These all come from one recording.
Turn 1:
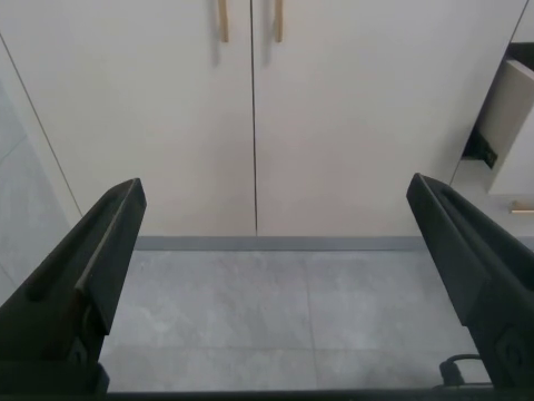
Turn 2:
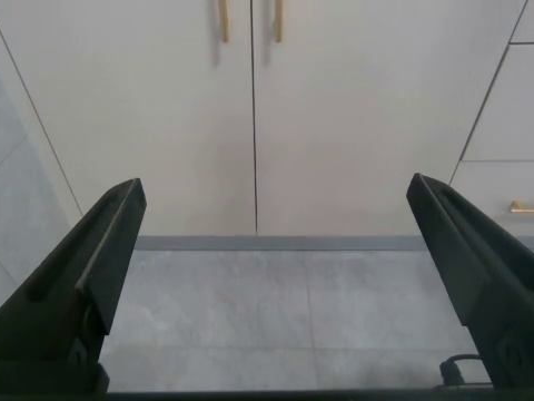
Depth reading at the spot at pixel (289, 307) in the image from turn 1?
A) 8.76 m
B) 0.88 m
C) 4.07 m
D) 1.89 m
B
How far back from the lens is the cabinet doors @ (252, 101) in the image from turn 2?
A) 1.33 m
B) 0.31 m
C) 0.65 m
C
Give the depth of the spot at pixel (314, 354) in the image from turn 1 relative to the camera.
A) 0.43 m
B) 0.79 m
B
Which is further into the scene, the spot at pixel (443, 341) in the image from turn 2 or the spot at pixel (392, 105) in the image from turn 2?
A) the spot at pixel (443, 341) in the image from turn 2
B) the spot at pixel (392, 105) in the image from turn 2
A
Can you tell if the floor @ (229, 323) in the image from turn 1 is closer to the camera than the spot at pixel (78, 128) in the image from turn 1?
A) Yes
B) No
B
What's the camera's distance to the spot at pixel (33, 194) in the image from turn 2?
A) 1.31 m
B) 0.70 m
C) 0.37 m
B
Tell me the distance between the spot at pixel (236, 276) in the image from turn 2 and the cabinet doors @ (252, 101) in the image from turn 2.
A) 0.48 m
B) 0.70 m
A
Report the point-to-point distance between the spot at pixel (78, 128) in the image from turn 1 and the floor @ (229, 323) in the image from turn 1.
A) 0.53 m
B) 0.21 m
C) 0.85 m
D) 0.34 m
A
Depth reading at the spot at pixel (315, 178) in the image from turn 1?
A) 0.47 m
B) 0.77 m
B
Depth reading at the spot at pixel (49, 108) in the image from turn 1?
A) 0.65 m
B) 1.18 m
A
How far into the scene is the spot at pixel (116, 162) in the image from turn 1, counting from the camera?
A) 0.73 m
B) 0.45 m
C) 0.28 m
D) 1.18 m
A
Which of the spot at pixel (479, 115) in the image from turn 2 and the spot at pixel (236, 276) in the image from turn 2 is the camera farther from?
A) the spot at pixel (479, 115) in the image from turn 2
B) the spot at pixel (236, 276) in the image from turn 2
B
